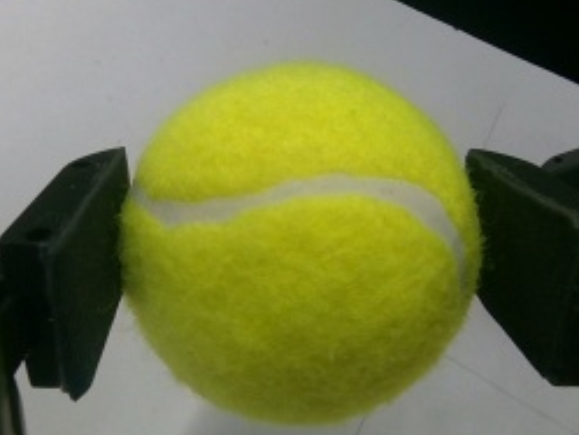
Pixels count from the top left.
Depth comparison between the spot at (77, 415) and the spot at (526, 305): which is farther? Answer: the spot at (77, 415)
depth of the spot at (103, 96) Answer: 26.9 centimeters
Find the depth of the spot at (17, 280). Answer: 7.3 centimeters
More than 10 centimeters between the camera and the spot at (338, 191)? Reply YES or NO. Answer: NO
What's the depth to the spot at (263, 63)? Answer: 31.3 centimeters
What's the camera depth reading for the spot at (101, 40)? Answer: 29.5 centimeters
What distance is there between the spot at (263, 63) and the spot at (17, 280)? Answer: 26.2 centimeters
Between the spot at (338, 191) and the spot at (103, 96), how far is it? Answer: 22.6 centimeters
